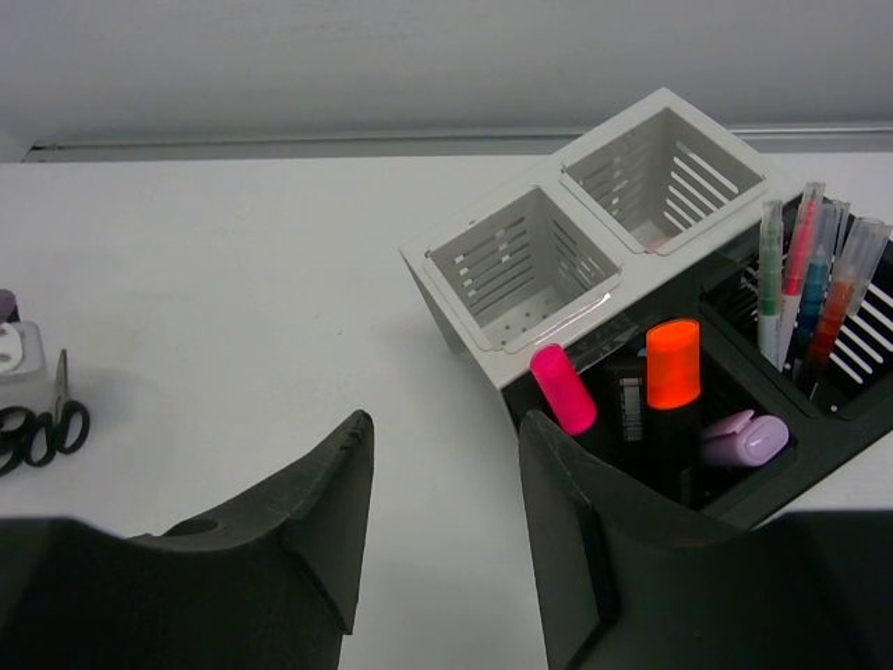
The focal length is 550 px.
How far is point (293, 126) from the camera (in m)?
0.620
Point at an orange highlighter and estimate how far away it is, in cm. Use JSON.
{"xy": [674, 341], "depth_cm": 22.2}
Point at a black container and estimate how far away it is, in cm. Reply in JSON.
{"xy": [847, 415], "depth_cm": 21.6}
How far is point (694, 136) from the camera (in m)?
0.309
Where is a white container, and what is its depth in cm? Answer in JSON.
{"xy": [606, 219], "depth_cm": 28.6}
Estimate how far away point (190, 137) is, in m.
0.668
